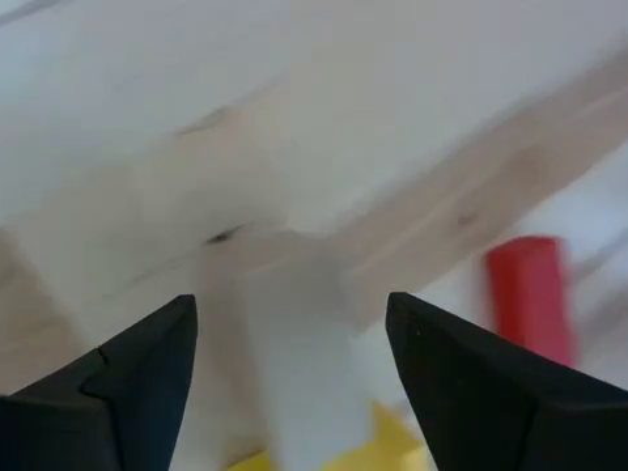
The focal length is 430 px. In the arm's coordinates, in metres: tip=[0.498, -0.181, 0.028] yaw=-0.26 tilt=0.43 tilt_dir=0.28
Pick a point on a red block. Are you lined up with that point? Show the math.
Red block: pixel (526, 267)
Going straight down, the gripper lands at: (254, 289)
Offset right in the image ≈ 0.102 m
Offset up in the image ≈ 0.002 m
Image right, in the arm's axes = (cos(yaw), sin(yaw)) = (cos(-0.26), sin(-0.26)) = (0.966, -0.257)
Image up, in the arm's axes = (-sin(yaw), cos(yaw)) = (0.257, 0.966)
Move = offset right * image right + offset up * image up = 0.102 * (0.966, -0.257) + 0.002 * (0.257, 0.966) = (0.099, -0.024) m
Goal = tip + move = (0.498, -0.181) + (0.099, -0.024) = (0.597, -0.205) m
Length of the move = sqrt(0.099^2 + (-0.024)^2) = 0.102 m
Lined up (within 0.02 m)? 0.102 >= 0.02, so no
